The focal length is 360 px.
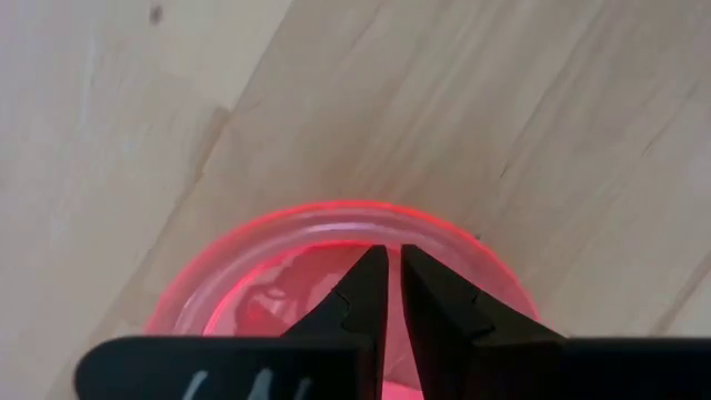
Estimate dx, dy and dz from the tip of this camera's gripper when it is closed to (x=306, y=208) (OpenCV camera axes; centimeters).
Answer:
(-3.0, -1.7, 2.9)

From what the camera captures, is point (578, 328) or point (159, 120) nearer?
point (159, 120)

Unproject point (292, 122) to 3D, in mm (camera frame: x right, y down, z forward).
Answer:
(-24, -30, 133)

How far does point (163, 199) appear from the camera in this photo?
13.6cm

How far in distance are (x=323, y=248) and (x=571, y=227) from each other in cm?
10.0

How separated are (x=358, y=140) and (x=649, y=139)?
115 millimetres

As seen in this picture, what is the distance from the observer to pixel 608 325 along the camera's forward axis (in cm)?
15.3

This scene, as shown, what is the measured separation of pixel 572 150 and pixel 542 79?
0.030 m

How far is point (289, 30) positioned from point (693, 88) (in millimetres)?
155

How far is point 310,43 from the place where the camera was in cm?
12.9

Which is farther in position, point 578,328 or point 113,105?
point 578,328

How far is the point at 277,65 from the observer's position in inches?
5.09

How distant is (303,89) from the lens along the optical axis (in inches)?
5.16

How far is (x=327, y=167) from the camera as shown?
13.6 centimetres

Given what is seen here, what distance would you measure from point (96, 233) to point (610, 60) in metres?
0.206

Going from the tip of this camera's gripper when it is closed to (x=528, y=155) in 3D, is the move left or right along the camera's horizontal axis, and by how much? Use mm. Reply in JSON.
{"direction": "right", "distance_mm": 56}

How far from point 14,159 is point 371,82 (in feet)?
0.439

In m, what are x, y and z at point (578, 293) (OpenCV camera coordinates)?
(0.092, 0.038, 0.150)

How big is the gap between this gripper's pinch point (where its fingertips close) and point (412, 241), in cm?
3.4

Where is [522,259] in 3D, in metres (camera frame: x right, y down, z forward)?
(0.067, 0.023, 0.146)

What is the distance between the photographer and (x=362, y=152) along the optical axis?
136mm

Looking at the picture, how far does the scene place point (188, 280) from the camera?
0.141m

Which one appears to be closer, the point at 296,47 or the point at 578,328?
the point at 296,47

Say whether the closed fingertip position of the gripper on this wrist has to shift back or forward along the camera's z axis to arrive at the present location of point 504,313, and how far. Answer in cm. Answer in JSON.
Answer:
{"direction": "back", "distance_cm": 4.5}

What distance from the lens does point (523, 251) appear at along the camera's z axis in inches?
5.74
